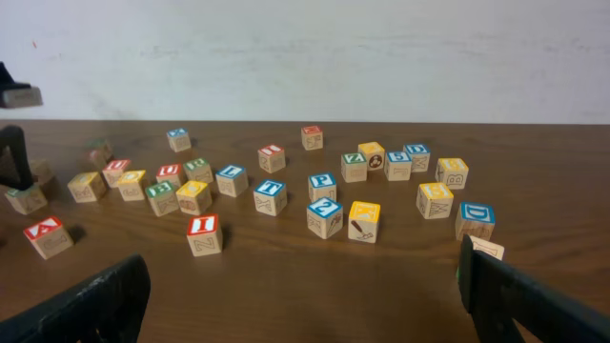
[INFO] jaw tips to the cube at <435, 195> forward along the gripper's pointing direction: 23.7 cm.
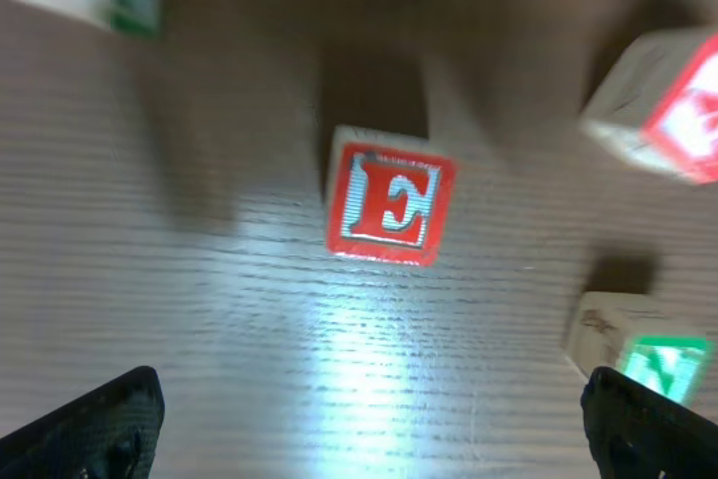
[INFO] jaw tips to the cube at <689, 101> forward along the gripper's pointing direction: 5.6 cm.
